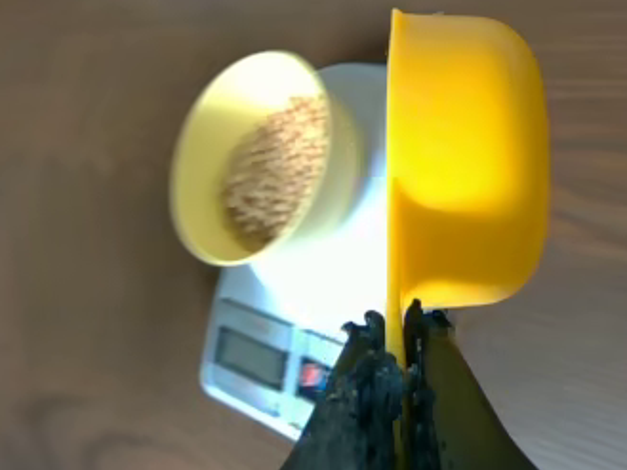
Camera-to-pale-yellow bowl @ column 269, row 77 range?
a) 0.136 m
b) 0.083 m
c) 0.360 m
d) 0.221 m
c
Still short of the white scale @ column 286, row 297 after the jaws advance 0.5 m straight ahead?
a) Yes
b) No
b
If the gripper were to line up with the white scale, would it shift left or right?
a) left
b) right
a
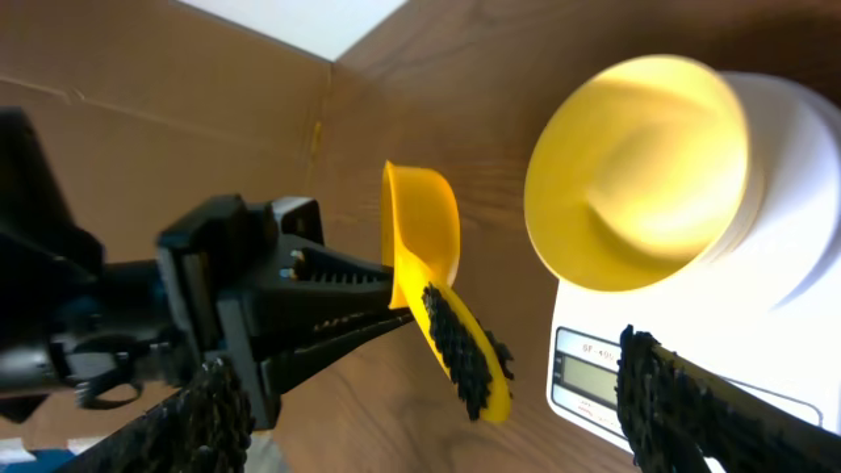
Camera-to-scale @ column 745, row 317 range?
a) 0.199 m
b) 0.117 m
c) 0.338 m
a
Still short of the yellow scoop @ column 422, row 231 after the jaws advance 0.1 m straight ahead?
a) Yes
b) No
b
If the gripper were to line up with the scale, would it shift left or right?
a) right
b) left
a
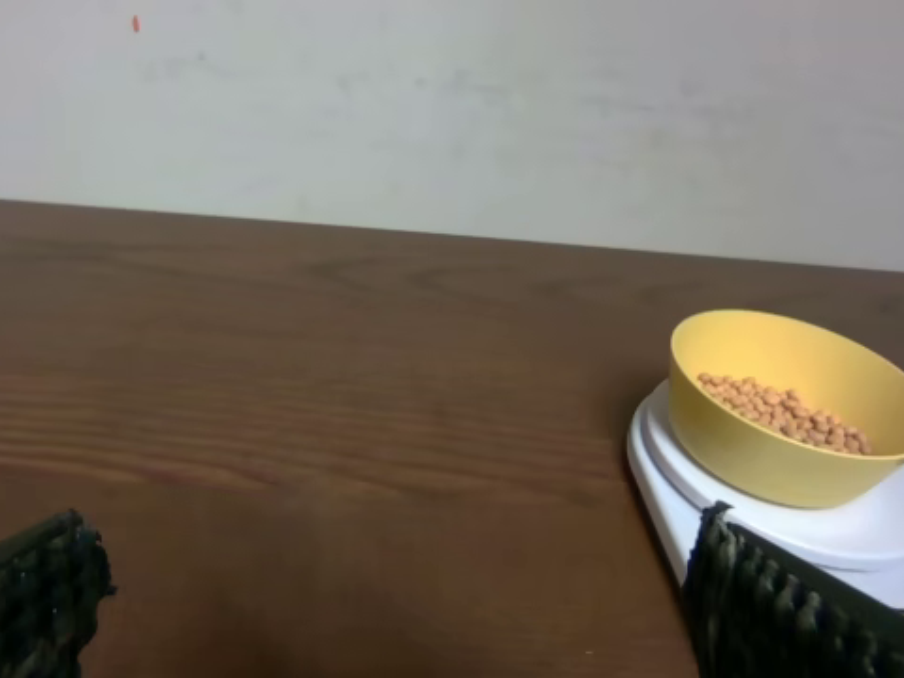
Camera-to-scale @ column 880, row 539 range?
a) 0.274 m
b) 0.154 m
a
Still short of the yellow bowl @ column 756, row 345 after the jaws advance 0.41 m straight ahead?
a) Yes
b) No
b
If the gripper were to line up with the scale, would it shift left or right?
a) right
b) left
a
